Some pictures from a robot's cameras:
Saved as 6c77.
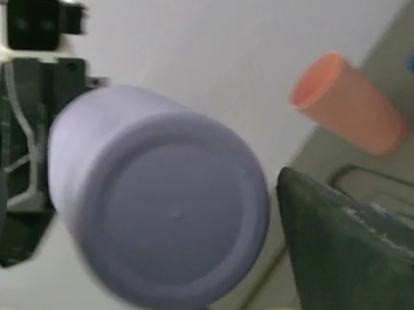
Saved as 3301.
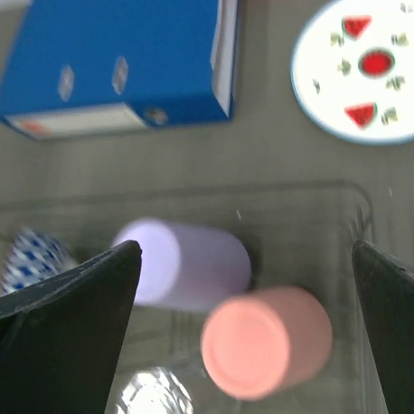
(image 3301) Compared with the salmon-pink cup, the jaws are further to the left in the image.
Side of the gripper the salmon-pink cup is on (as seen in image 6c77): right
